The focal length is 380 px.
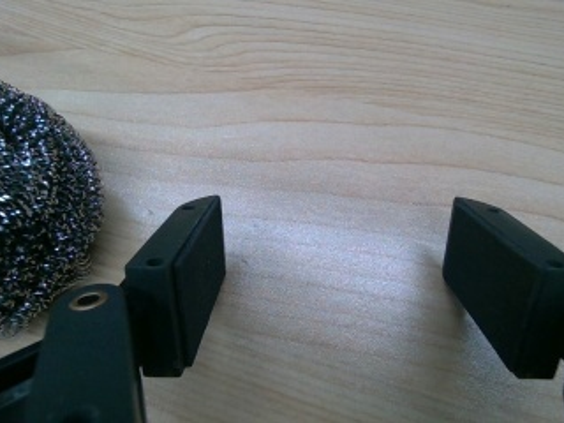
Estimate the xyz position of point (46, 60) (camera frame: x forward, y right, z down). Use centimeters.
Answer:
(15.3, -9.1, -5.8)

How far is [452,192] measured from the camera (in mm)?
117

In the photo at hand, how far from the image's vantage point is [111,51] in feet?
0.504

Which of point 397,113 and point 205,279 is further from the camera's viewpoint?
point 397,113

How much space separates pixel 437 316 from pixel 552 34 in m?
0.133

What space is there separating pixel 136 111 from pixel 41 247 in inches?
2.68

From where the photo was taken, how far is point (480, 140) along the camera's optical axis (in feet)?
0.414

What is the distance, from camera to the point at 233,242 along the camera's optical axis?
0.112 metres

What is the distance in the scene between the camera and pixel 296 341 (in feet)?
0.322

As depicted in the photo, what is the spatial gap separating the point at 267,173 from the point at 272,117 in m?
0.024

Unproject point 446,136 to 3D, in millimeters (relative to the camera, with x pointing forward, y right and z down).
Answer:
(127, 56, -26)

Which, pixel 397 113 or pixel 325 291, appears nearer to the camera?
pixel 325 291

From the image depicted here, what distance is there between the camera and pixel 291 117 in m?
0.134

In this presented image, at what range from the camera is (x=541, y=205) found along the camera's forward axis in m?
0.113

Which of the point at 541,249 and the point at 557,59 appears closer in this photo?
the point at 541,249

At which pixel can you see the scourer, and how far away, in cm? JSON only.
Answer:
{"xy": [7, 189], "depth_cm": 7.8}

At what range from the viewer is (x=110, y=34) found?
15.9cm
